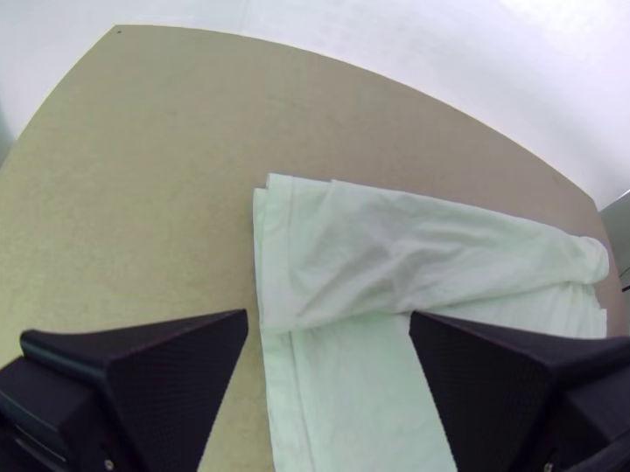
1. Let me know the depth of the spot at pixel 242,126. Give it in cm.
28.2 cm
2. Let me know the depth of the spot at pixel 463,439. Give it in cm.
6.3 cm
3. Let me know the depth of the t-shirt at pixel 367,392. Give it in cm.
20.8 cm
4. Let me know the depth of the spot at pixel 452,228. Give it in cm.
31.3 cm
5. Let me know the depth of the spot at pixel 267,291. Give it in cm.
21.5 cm
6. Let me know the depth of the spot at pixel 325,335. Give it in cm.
21.9 cm
